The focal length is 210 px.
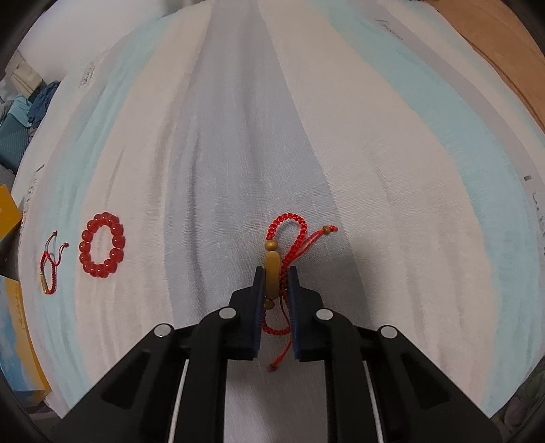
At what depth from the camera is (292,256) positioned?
0.468 feet

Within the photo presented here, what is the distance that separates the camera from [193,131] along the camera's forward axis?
203 millimetres

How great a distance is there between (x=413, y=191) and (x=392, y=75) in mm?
212

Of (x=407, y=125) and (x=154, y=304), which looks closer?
(x=154, y=304)

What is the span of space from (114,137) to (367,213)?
0.35 meters

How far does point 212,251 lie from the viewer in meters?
0.16

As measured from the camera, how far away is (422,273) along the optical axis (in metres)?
0.14

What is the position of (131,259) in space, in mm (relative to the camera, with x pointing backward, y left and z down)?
(-158, 136, 34)

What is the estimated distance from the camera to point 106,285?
0.15 meters

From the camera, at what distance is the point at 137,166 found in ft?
0.64

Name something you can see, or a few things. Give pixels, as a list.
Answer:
- red cord bracelet (284, 259)

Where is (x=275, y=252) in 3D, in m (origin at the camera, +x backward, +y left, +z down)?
(-0.125, 0.002, 0.018)

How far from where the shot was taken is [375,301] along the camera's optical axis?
0.14 metres

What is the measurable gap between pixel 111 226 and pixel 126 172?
0.07 meters

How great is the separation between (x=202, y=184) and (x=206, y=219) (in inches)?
1.39

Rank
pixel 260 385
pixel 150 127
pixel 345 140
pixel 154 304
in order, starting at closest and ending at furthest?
pixel 260 385
pixel 154 304
pixel 345 140
pixel 150 127

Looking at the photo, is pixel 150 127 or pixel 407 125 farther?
pixel 150 127

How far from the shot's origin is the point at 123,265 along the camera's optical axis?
156 millimetres
